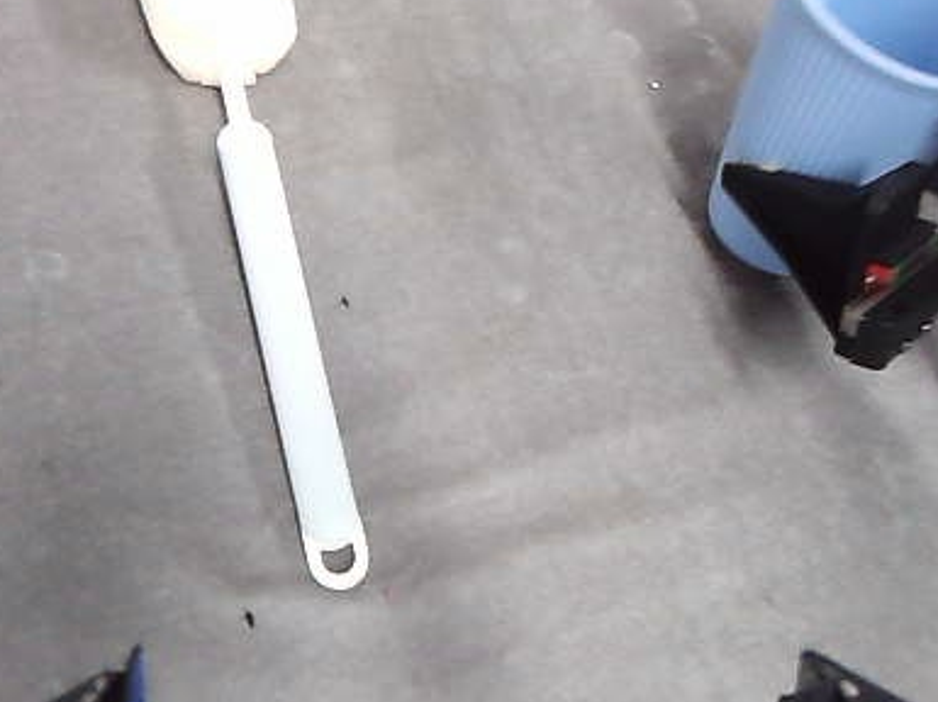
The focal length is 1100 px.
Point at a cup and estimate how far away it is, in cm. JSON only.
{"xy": [868, 67], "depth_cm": 34.1}
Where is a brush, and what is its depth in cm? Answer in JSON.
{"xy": [281, 320], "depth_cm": 36.4}
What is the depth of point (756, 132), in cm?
39.0
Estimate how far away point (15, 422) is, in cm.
34.7
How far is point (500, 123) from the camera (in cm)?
45.1
